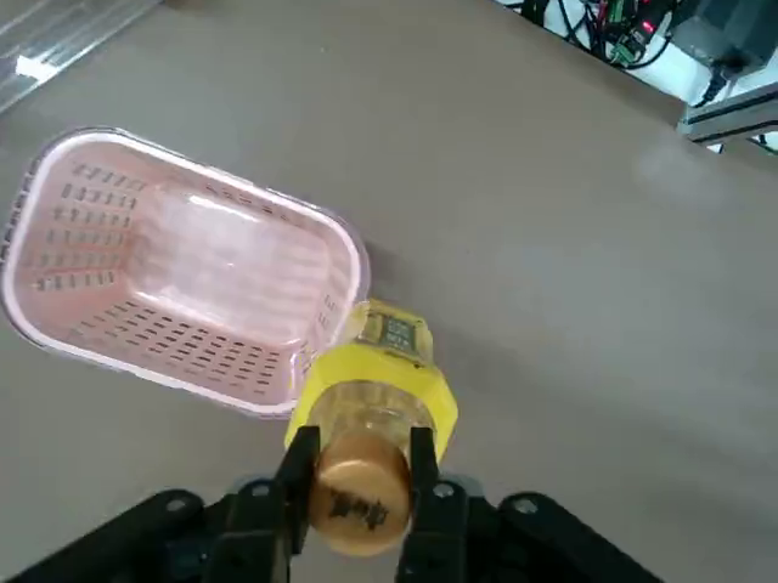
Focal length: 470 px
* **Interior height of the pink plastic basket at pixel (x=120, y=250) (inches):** 7
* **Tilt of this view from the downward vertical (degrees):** 10
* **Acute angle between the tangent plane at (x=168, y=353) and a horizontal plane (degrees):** 87
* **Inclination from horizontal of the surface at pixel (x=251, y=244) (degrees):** 1
